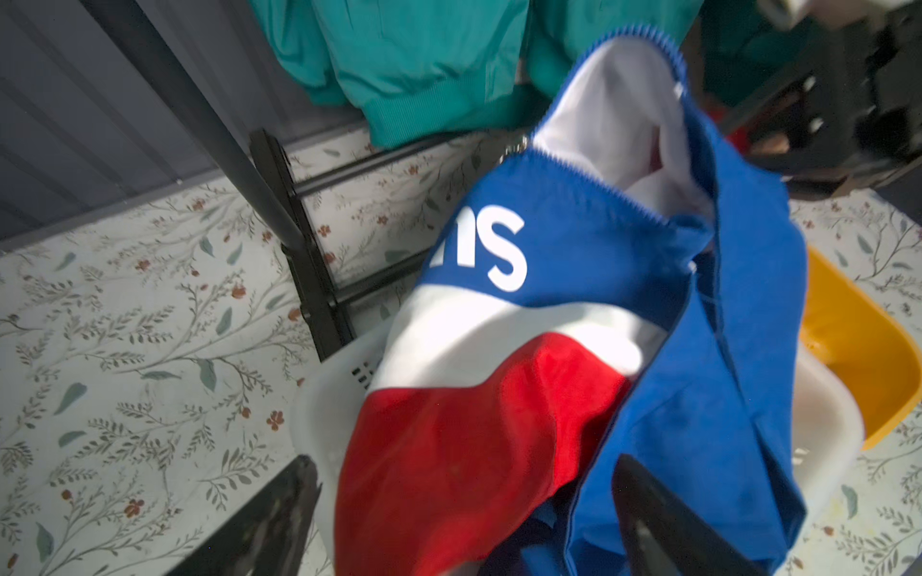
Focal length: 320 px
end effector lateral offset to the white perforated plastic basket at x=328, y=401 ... left 9.8 centimeters
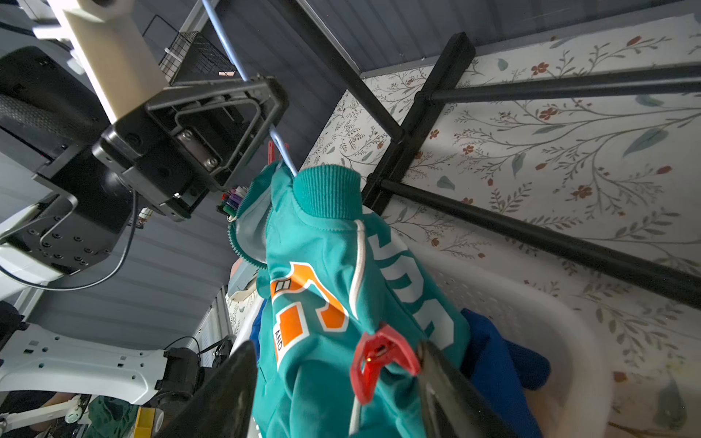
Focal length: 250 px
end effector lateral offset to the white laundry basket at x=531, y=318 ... right 11.9 centimeters
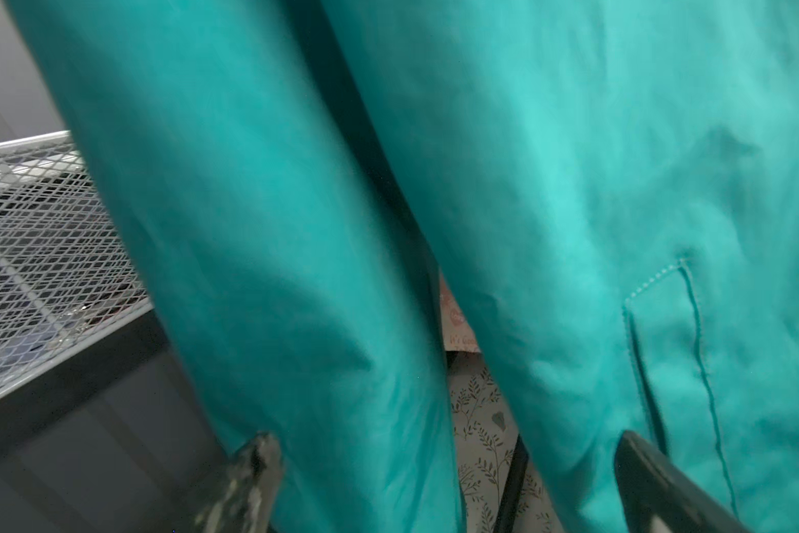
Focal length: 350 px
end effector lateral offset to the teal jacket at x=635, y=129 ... right 4.6 centimeters
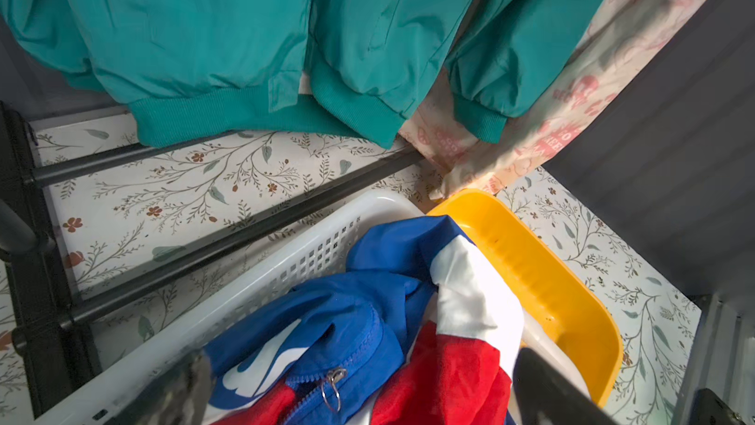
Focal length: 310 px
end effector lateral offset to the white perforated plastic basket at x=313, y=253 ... left 4.2 centimeters
